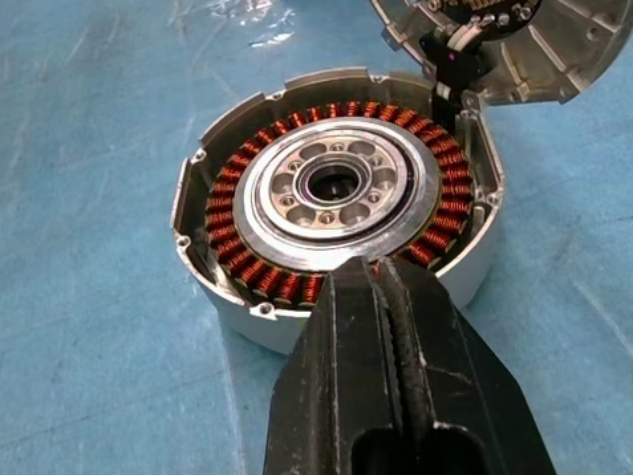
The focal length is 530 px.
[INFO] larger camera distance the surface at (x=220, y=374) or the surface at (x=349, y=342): the surface at (x=220, y=374)
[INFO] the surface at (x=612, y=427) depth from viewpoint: 132 mm
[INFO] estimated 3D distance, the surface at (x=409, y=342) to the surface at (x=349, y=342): 8 mm
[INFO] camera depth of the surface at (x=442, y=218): 143 mm
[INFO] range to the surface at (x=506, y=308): 158 mm
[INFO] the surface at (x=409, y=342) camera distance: 71 mm
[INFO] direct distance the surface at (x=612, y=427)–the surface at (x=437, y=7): 122 mm
